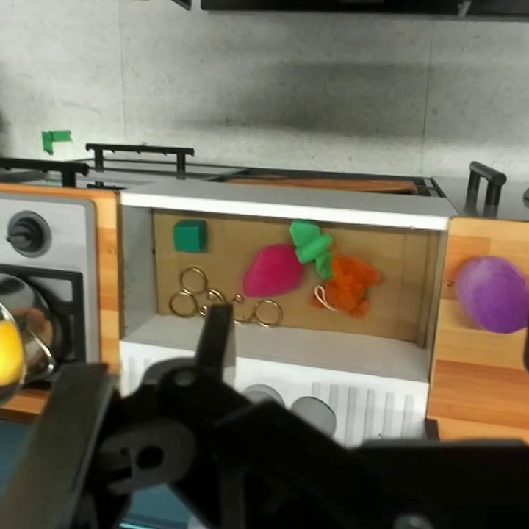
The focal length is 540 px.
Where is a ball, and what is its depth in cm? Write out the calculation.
Pixel: (493, 294)
Edge pixels: (483, 329), (502, 258)
Apparent span = sqrt((502 - 483)**2 + (329 - 258)**2) = 73 px
True span ~ 6.3 cm
Depth = focal length * true span / apparent span = 540 * 6.3 / 73 = 46.6 cm
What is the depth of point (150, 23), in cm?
108.8
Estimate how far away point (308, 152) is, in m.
1.093
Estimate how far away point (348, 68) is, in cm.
103.1
